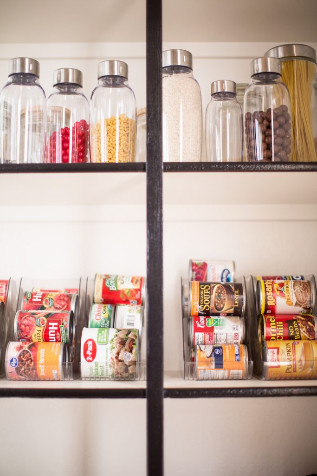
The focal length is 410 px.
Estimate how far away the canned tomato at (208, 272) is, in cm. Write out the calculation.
Endpoints: (188, 270), (234, 272)
True size: about 12.5 cm
Size in pixels = sqrt((234 - 188)^2 + (272 - 270)^2) = 46 px
Distance = focal length * true size / size in pixels = 410 * 12.5 / 46 = 111.4 cm
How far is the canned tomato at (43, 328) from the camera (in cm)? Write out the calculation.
Endpoints: (13, 323), (74, 329)
True size: about 14.6 cm
Size in pixels = sqrt((74 - 13)^2 + (329 - 323)^2) = 61 px
Distance = focal length * true size / size in pixels = 410 * 14.6 / 61 = 98.1 cm
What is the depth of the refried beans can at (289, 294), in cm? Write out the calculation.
Endpoints: (256, 297), (315, 297)
True size: about 14.6 cm
Size in pixels = 315 - 256 = 59 px
Distance = focal length * true size / size in pixels = 410 * 14.6 / 59 = 101.5 cm
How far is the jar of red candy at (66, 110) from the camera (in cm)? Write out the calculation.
Endpoints: (67, 67), (66, 163)
True size: about 23.8 cm
Size in pixels = sqrt((67 - 66)^2 + (163 - 67)^2) = 96 px
Distance = focal length * true size / size in pixels = 410 * 23.8 / 96 = 101.6 cm
